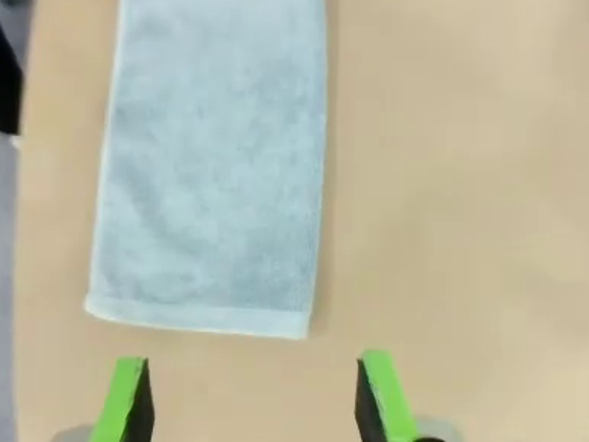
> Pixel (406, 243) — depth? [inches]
About 16.2 in.
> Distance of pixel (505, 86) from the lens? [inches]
About 16.5 in.
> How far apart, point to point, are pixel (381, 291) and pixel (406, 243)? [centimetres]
About 4.0 cm.
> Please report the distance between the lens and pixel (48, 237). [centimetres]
About 42.5 cm.
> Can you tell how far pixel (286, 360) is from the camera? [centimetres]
About 40.9 cm.
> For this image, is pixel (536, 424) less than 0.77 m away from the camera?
Yes.
